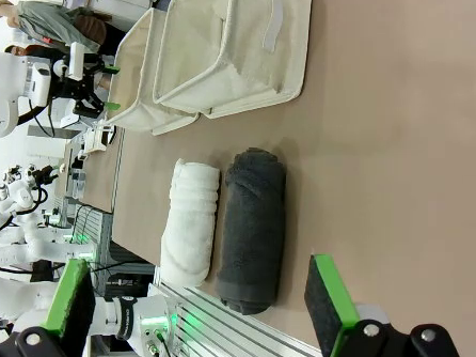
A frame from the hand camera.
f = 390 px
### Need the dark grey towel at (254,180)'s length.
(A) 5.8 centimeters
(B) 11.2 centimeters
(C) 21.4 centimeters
(C)

